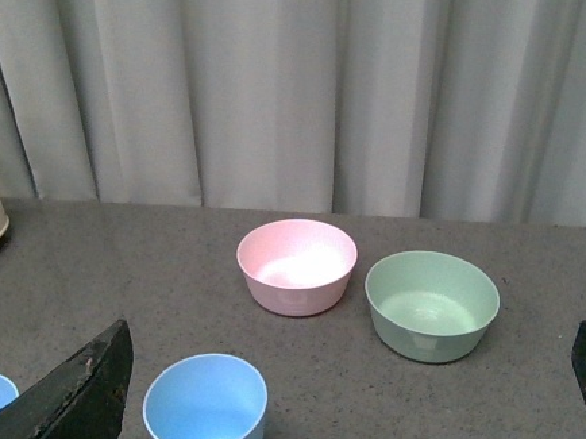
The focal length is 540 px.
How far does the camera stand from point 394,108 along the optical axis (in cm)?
61.5

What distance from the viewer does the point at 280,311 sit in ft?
1.689

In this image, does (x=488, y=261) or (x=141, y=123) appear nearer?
(x=488, y=261)

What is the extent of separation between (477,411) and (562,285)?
0.696 feet

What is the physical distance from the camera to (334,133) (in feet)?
2.135

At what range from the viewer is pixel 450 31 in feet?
1.959

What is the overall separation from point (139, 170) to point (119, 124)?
6.7 cm

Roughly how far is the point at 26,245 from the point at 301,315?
0.349 meters

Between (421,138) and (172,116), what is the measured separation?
0.296 metres

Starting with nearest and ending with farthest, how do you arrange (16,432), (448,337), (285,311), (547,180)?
(16,432)
(448,337)
(285,311)
(547,180)

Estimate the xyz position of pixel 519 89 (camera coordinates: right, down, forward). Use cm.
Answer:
(25.3, -14.5, 59.6)

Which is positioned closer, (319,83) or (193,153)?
(319,83)

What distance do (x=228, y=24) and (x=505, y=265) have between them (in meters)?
0.403

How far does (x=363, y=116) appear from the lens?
2.105ft

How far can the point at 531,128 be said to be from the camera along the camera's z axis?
2.123 feet

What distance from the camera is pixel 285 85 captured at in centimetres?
59.6

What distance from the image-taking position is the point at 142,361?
47.4 centimetres

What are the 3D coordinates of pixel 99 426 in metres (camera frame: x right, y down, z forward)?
(-0.031, 0.033, 0.086)

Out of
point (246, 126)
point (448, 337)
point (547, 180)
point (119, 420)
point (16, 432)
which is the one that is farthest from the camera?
point (547, 180)

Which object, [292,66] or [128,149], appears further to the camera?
[128,149]

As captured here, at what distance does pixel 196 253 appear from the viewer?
616mm

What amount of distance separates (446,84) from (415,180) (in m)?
0.119

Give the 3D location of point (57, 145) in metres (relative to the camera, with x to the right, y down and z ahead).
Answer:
(-0.293, -0.093, 0.669)
